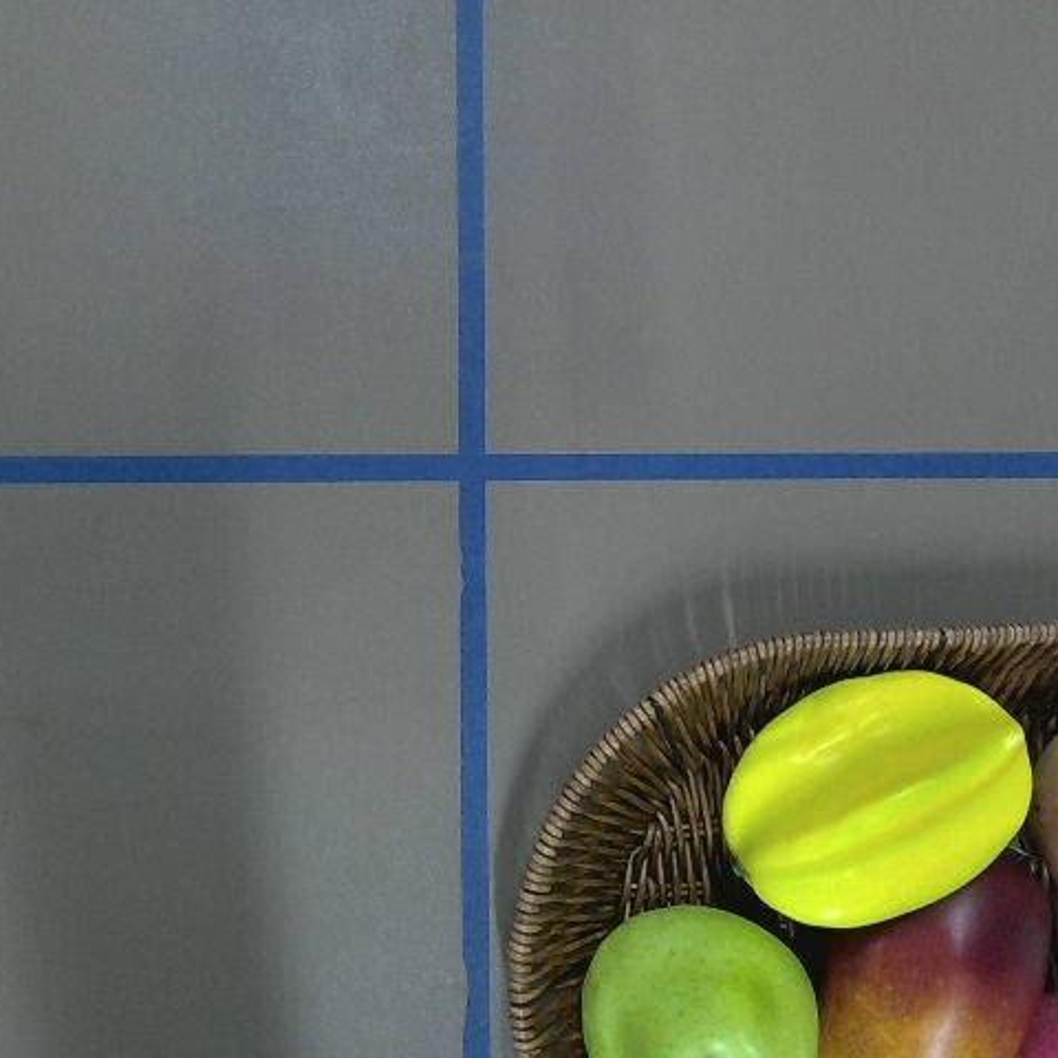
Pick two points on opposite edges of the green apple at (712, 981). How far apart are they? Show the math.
Real size ≈ 7.2 cm
Edges: (585, 981), (810, 981)
Size in the image = 810 − 585 = 225 px
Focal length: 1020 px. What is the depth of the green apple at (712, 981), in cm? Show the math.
Depth = focal length × real size ÷ size in the image = 1020 × 7.2 ÷ 225 = 32.6 cm
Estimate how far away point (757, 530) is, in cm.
38.4
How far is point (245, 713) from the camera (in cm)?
36.9
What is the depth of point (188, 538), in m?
0.369
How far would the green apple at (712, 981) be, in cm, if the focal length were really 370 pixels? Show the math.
Depth = focal length × real size ÷ size in the image = 370 × 7.2 ÷ 225 = 11.8 cm
